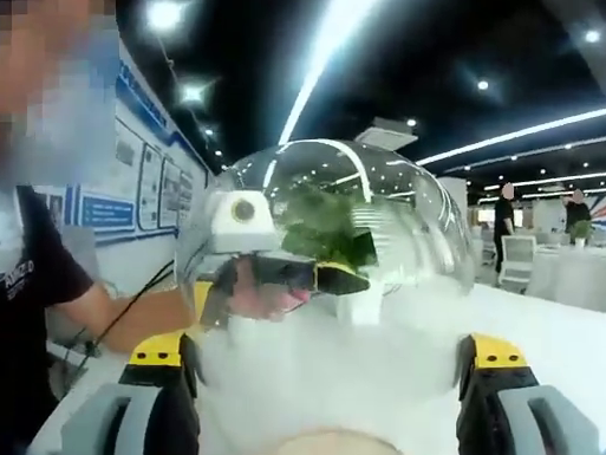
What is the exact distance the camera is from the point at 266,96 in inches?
122.53

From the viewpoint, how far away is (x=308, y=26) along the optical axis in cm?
179.2

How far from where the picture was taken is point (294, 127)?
13.341 ft

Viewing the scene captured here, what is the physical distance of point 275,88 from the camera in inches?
114.67

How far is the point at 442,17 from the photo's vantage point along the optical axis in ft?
4.406

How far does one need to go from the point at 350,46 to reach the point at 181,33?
1827 mm

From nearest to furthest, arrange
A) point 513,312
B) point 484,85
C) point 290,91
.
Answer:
1. point 513,312
2. point 484,85
3. point 290,91

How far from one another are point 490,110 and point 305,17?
272.4cm

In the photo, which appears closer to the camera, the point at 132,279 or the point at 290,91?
the point at 132,279

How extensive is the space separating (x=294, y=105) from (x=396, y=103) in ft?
4.632

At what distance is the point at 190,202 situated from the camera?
4.956 meters

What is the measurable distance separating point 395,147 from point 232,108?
9.449 feet

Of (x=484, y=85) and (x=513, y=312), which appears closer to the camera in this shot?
(x=513, y=312)

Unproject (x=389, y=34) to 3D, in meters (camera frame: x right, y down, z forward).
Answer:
(0.786, -1.867, 1.782)

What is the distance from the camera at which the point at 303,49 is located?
2.134 meters

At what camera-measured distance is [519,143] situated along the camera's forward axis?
2.943 metres

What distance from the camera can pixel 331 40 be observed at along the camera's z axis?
179.1cm

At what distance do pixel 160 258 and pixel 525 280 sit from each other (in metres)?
4.616

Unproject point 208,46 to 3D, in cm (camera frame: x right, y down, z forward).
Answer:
(-111.2, -196.4, 209.1)

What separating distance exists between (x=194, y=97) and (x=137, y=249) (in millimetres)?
2306

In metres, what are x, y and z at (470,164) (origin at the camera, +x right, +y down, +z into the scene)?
(3.485, -1.295, 4.260)

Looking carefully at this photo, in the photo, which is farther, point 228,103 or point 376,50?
point 228,103

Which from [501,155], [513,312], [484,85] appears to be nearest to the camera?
[513,312]
